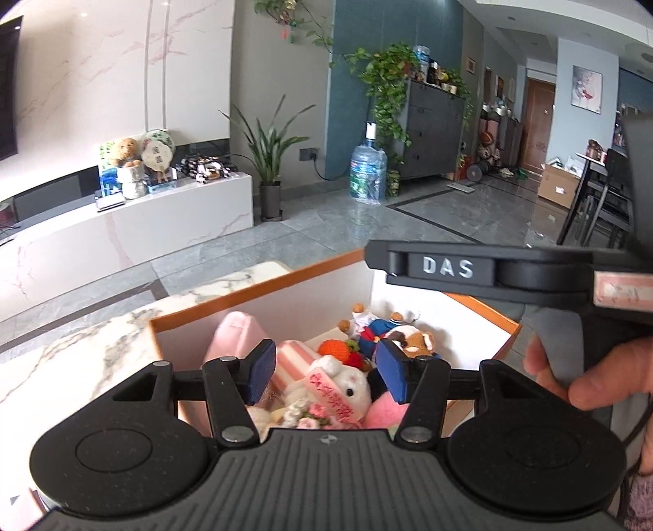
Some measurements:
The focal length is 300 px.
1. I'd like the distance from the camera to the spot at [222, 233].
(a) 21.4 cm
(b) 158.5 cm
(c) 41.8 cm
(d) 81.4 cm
b
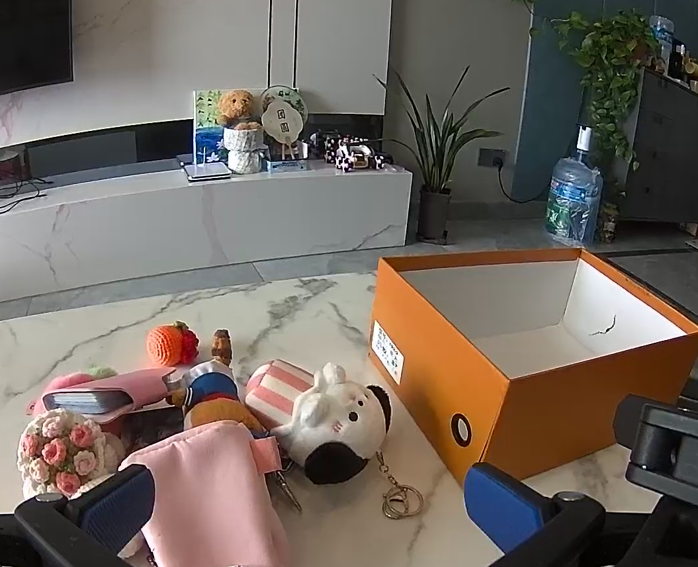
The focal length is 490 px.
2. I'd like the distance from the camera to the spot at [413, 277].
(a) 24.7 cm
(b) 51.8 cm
b
